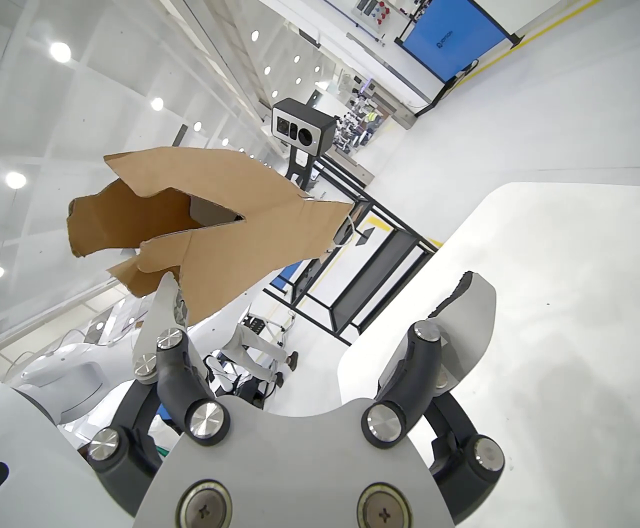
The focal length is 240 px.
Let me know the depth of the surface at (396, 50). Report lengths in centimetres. 304.6 centimetres
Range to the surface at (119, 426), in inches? 2.7 inches
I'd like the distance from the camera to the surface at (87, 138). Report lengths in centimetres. 310.1 centimetres
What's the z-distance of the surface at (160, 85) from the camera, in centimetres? 354.8 centimetres
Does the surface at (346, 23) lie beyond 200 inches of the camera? no
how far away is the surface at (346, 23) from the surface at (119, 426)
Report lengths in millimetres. 4287 millimetres
